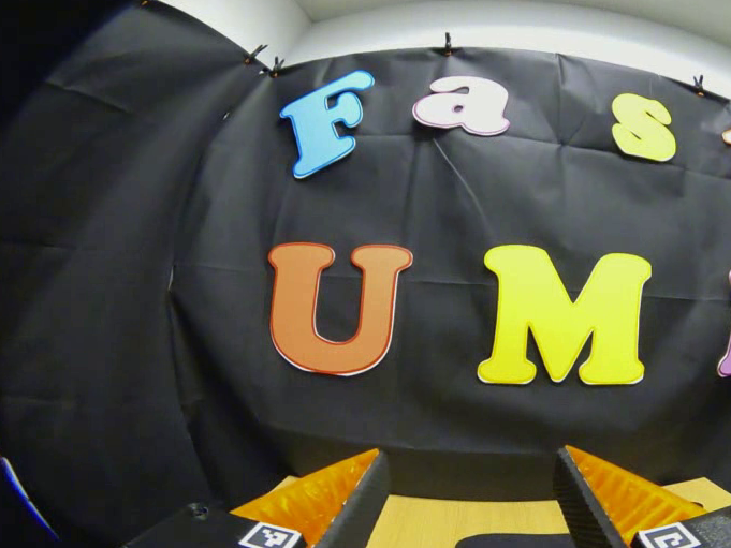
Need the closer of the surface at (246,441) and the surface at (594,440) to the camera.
surface at (594,440)
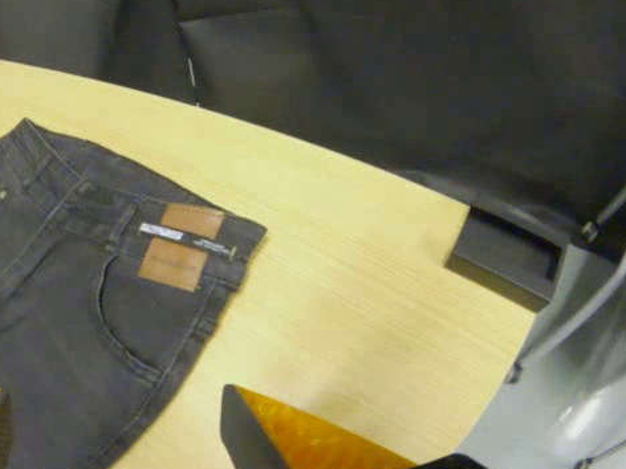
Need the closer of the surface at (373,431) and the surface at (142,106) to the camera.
surface at (373,431)
